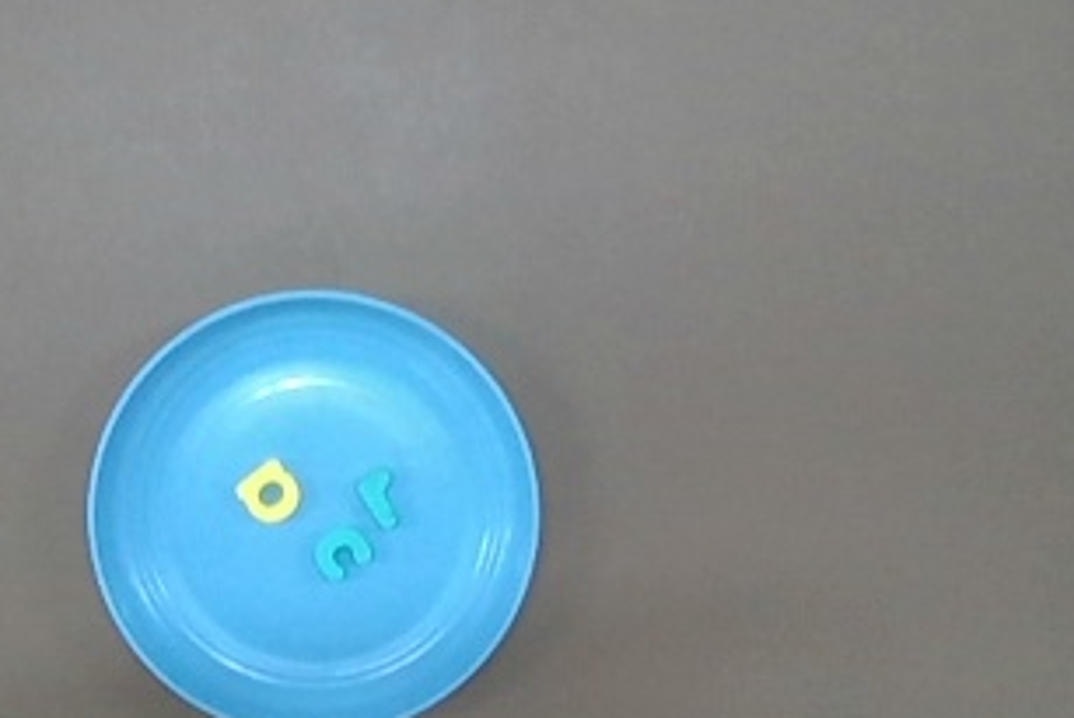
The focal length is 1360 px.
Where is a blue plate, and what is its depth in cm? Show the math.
Location: (313, 478)
Endpoints: (89, 514), (537, 514)
Apparent span = 537 - 89 = 448 px
True span: about 19.7 cm
Depth = focal length * true span / apparent span = 1360 * 19.7 / 448 = 59.8 cm
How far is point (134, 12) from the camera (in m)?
0.608
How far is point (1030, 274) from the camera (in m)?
0.624
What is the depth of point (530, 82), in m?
0.614
